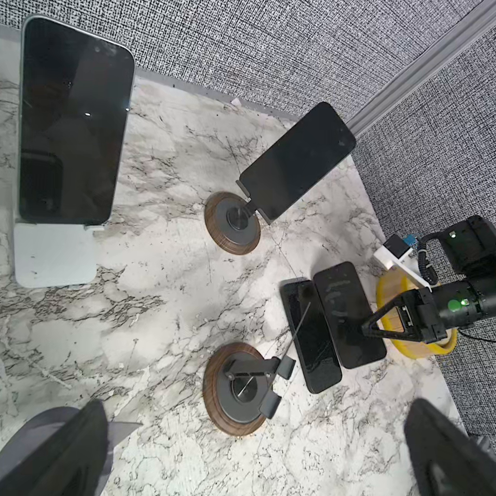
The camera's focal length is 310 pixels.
Measured at the fingertips, my distance to the white stand at (53, 247) is 281 mm.
